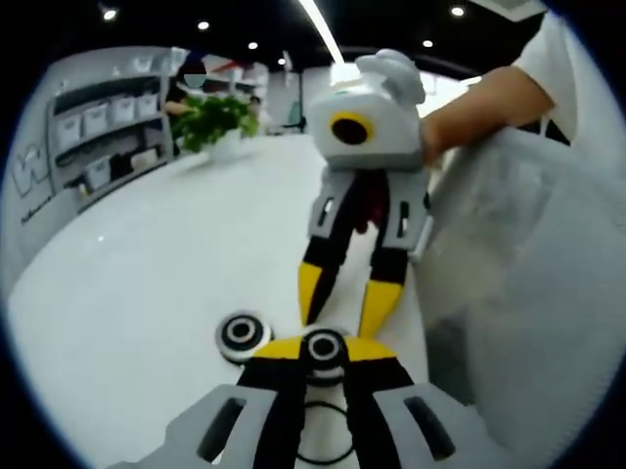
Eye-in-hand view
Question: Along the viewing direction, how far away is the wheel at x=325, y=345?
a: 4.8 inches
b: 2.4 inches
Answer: a: 4.8 inches

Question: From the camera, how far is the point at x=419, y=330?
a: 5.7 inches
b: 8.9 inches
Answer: a: 5.7 inches

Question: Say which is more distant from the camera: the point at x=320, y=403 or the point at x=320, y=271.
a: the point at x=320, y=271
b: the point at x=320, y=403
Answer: a: the point at x=320, y=271

